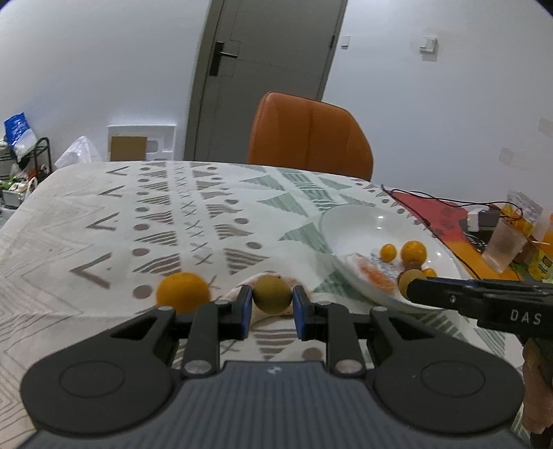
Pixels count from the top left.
distance from camera to the round fruit at pixel (272, 294) (millimetres)? Just the number. It may not be in the frame, in which case answer can't see it. -> 139
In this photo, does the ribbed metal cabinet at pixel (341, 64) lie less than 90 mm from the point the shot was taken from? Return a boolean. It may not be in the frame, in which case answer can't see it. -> can't see it
